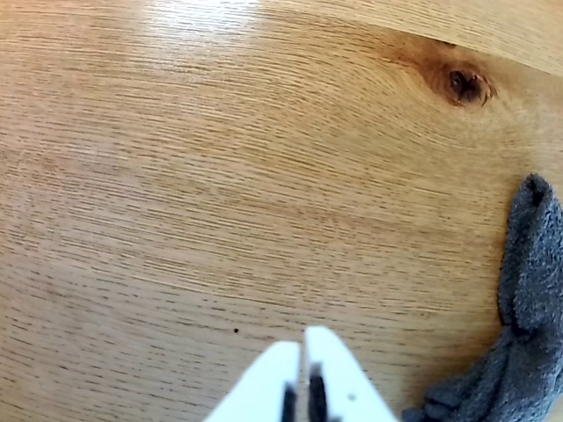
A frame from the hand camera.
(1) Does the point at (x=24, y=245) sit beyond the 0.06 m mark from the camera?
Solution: yes
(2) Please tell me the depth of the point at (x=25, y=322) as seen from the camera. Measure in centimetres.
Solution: approximately 10.4 cm
